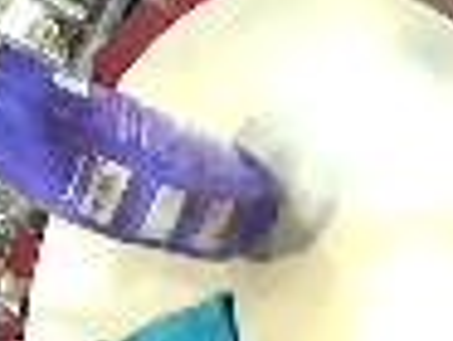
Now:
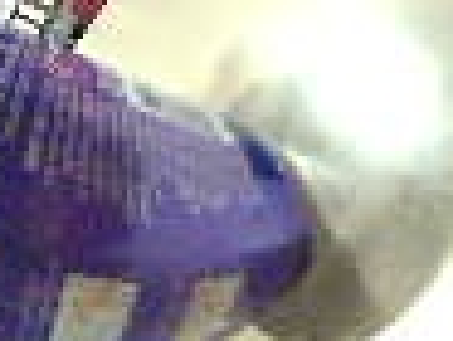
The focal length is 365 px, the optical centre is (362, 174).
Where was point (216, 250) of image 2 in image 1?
[222, 189]
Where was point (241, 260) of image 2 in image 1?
[237, 195]
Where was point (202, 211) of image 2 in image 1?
[215, 173]
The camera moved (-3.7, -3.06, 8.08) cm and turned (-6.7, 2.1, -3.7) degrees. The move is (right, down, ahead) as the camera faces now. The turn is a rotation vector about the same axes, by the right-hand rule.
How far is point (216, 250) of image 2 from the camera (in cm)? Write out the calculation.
Match in image 1: (222, 189)
Lens distortion: too large to triangulate
Depth by eye ≈ 7.0 cm
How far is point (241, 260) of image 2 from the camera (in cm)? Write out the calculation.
Match in image 1: (237, 195)
Lens distortion: too large to triangulate
Depth by eye ≈ 7.5 cm
